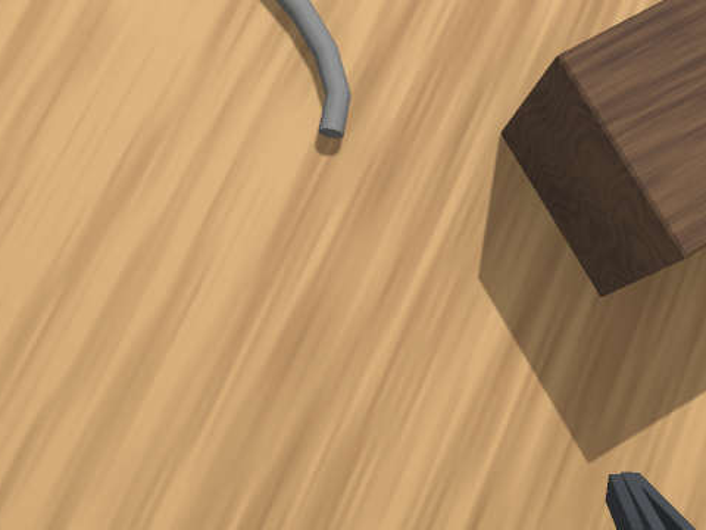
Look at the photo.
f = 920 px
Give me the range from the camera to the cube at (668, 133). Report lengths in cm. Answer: It's about 19.8 centimetres away.
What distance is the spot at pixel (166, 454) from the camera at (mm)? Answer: The depth is 225 millimetres.
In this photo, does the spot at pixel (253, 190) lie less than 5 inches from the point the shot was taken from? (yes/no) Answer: no
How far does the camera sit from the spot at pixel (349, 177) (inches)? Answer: Maybe 9.6 inches.
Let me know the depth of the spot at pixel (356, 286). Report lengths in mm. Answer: Roughly 238 millimetres from the viewpoint.
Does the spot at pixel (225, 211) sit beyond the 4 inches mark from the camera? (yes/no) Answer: yes
